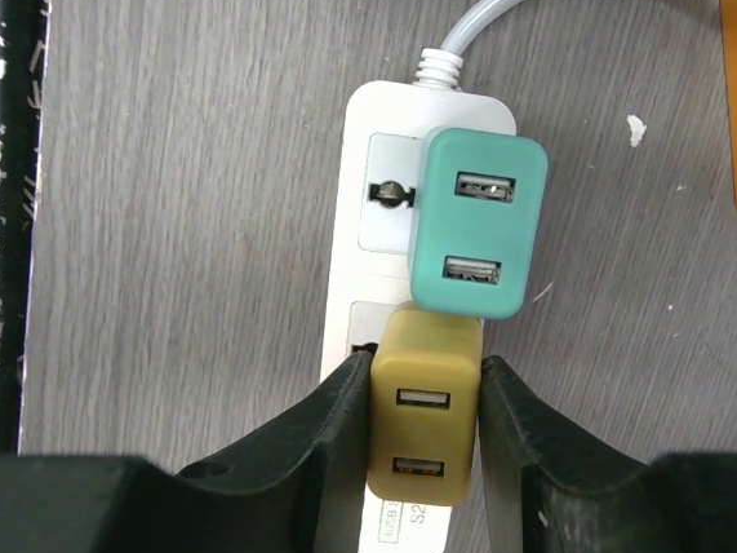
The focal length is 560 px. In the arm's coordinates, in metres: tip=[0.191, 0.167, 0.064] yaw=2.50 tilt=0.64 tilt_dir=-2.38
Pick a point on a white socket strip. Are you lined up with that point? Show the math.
White socket strip: pixel (396, 110)
Spot straight below the gripper: (422, 366)
Error right in the picture ~ -0.005 m
Error up in the picture ~ 0.066 m
Picture right, in the arm's axes = (cos(yaw), sin(yaw)) = (cos(2.50), sin(2.50)) = (-0.801, 0.598)
Picture up, in the arm's axes = (-sin(yaw), cos(yaw)) = (-0.598, -0.801)
Move = error right * picture right + error up * picture up = -0.005 * (-0.801, 0.598) + 0.066 * (-0.598, -0.801) = (-0.035, -0.056) m
Target = tip + move = (0.191, 0.167) + (-0.035, -0.056) = (0.156, 0.111) m
Length of the move = sqrt((-0.035)**2 + (-0.056)**2) = 0.066 m
Lined up (within 0.02 m)? 0.066 >= 0.02, so no
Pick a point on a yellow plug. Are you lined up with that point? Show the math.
Yellow plug: pixel (426, 363)
Spot straight below the gripper: (422, 366)
Error right in the picture ~ -0.003 m
Error up in the picture ~ 0.010 m
Picture right, in the arm's axes = (cos(yaw), sin(yaw)) = (cos(2.50), sin(2.50)) = (-0.801, 0.598)
Picture up, in the arm's axes = (-sin(yaw), cos(yaw)) = (-0.598, -0.801)
Move = error right * picture right + error up * picture up = -0.003 * (-0.801, 0.598) + 0.010 * (-0.598, -0.801) = (-0.004, -0.010) m
Target = tip + move = (0.191, 0.167) + (-0.004, -0.010) = (0.187, 0.157) m
Length of the move = sqrt((-0.004)**2 + (-0.010)**2) = 0.011 m
Lined up (within 0.02 m)? 0.011 < 0.02, so yes
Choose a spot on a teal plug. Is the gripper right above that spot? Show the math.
Teal plug: pixel (483, 178)
Spot straight below the gripper: (422, 366)
Error right in the picture ~ 0.010 m
Error up in the picture ~ 0.050 m
Picture right, in the arm's axes = (cos(yaw), sin(yaw)) = (cos(2.50), sin(2.50)) = (-0.801, 0.598)
Picture up, in the arm's axes = (-sin(yaw), cos(yaw)) = (-0.598, -0.801)
Move = error right * picture right + error up * picture up = 0.010 * (-0.801, 0.598) + 0.050 * (-0.598, -0.801) = (-0.038, -0.034) m
Target = tip + move = (0.191, 0.167) + (-0.038, -0.034) = (0.153, 0.133) m
Length of the move = sqrt((-0.038)**2 + (-0.034)**2) = 0.051 m
Lined up (within 0.02 m)? 0.051 >= 0.02, so no
